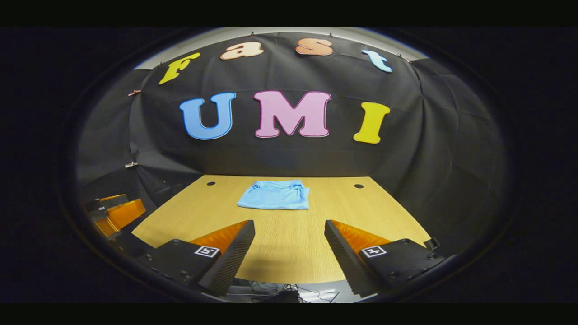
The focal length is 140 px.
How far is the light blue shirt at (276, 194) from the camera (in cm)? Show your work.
Real size ≈ 17.4 cm
Endpoints: (243, 194), (308, 194)
Size in pixels = 308 - 243 = 65 px
Depth = focal length * real size / size in pixels = 140 * 17.4 / 65 = 37.5 cm
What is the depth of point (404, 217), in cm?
25.7
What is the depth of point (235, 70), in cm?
30.2
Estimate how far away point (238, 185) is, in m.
0.43
